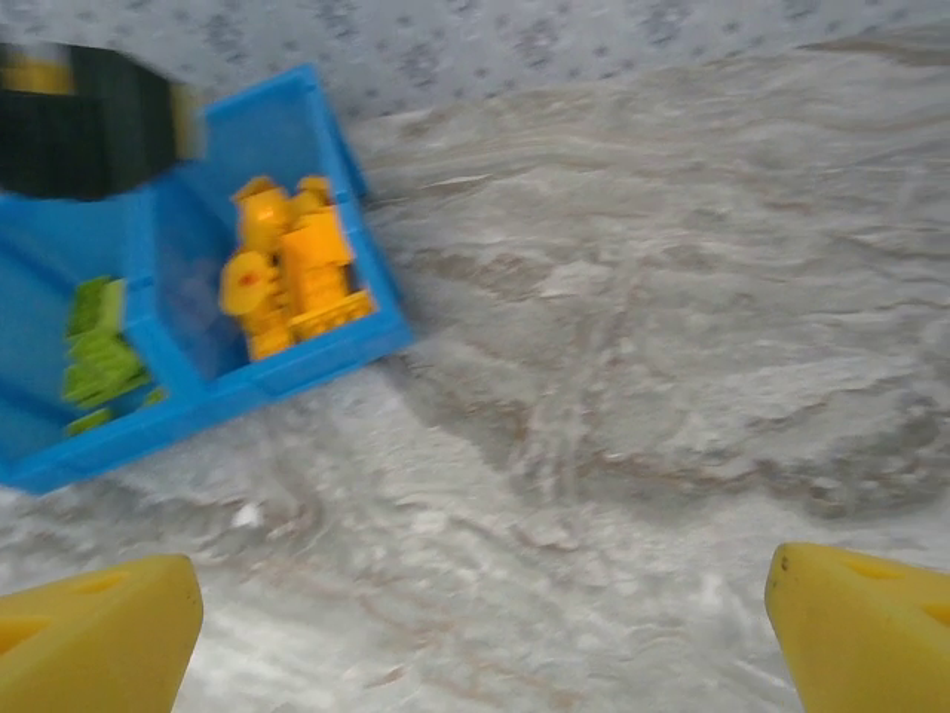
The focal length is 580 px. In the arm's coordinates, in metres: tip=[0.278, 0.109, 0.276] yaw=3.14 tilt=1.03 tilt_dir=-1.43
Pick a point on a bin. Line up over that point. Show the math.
Bin: at (282, 372)
Where the gripper would land: (598, 678)
Error right in the image ≈ -0.183 m
Error up in the image ≈ 0.184 m
Image right, in the arm's axes = (cos(yaw), sin(yaw)) = (cos(3.14), sin(3.14)) = (-1.000, 0.002)
Image up, in the arm's axes = (-sin(yaw), cos(yaw)) = (-0.002, -1.000)
Move = error right * image right + error up * image up = -0.183 * (-1.000, 0.002) + 0.184 * (-0.002, -1.000) = (0.183, -0.184) m
New position = tip + move = (0.278, 0.109) + (0.183, -0.184) = (0.461, -0.075) m
Length of the move = sqrt(0.183^2 + (-0.184)^2) = 0.260 m
Lined up already (within 0.02 m)? 0.260 >= 0.02, so no
